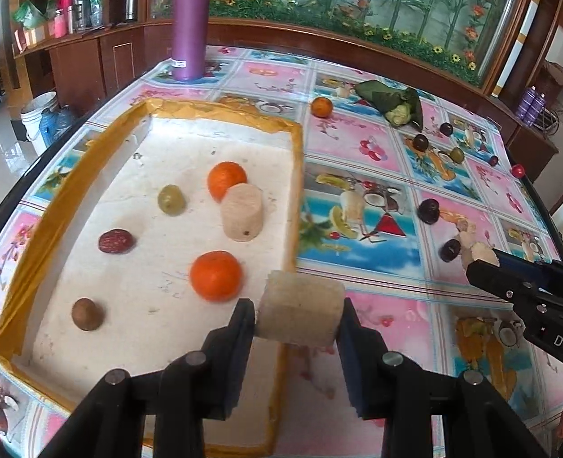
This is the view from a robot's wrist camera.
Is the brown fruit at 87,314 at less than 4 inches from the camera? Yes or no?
No

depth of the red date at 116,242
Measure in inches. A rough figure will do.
Roughly 7 inches

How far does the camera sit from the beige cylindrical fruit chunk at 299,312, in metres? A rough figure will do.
Roughly 0.11 metres

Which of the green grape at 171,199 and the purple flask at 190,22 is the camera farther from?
The purple flask

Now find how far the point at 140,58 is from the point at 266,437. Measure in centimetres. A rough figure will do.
Roughly 157 centimetres

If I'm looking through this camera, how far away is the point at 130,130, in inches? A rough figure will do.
Roughly 10 inches

